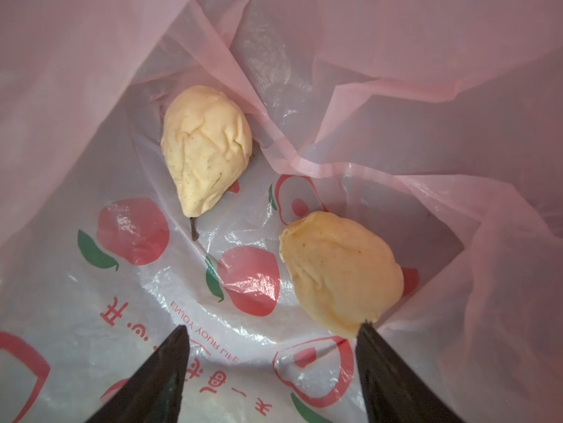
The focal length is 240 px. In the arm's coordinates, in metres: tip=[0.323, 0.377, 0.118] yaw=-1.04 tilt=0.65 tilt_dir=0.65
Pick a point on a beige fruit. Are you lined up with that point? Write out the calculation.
Beige fruit: pixel (342, 266)
Spot straight below the gripper: (278, 294)
Error right in the image: about 0.041 m
Error up in the image: about 0.025 m
Image right, in the arm's axes = (cos(yaw), sin(yaw)) = (cos(-1.04), sin(-1.04)) = (0.506, -0.862)
Image up, in the arm's axes = (-sin(yaw), cos(yaw)) = (0.862, 0.506)
Move = error right * image right + error up * image up = 0.041 * (0.506, -0.862) + 0.025 * (0.862, 0.506) = (0.042, -0.023) m
New position = tip + move = (0.323, 0.377) + (0.042, -0.023) = (0.365, 0.354) m
Length of the move = sqrt(0.042^2 + (-0.023)^2) = 0.048 m
Lined up (within 0.02 m)? 0.048 >= 0.02, so no
